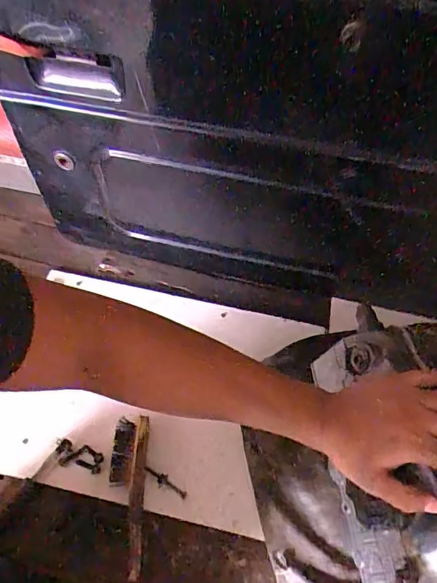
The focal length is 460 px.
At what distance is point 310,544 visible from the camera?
1.957 ft

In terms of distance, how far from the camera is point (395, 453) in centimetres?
36.8

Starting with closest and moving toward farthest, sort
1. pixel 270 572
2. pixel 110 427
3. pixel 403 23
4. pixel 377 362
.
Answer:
pixel 403 23 < pixel 377 362 < pixel 270 572 < pixel 110 427

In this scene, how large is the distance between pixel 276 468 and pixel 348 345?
0.26 m

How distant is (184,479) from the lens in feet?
2.17

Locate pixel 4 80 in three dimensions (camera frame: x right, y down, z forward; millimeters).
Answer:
(-280, -276, 601)

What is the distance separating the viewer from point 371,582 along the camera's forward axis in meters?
0.40

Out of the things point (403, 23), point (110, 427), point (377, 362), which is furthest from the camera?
point (110, 427)

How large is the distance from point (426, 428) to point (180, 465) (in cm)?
39.8

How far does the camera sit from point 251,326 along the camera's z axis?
32.79 inches

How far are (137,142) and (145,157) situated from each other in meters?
0.03

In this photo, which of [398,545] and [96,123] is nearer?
[398,545]

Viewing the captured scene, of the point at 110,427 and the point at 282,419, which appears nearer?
the point at 282,419

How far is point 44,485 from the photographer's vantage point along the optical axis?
659mm

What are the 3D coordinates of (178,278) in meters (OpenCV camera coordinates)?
(-0.076, -0.025, 0.881)

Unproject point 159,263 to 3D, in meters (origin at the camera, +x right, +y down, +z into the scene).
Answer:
(-0.112, -0.053, 0.878)

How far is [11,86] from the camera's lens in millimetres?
607

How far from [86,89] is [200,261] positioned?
1.186 ft

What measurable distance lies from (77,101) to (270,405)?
0.47 meters

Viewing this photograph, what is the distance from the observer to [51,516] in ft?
2.14

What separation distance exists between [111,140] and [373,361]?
0.46 metres

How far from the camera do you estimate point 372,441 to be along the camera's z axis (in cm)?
37.9
